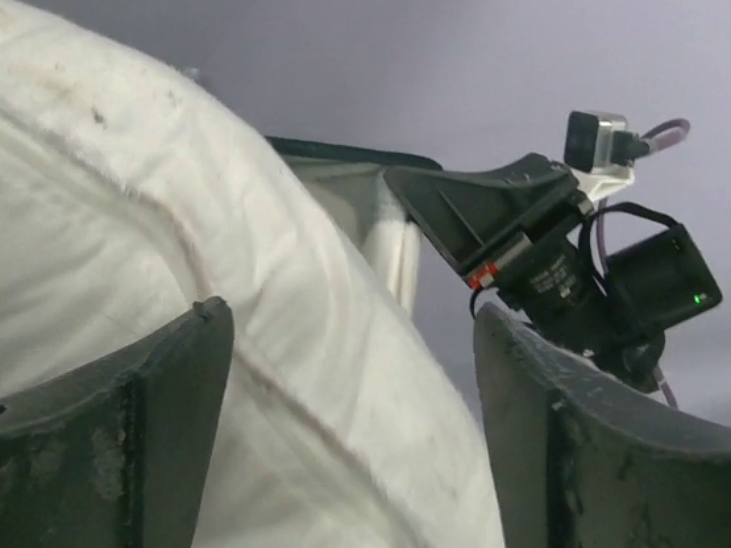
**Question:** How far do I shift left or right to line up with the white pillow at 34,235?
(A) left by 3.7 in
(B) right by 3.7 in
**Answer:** A

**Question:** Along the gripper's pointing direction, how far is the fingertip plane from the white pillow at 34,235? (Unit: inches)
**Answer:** 0.9 in.

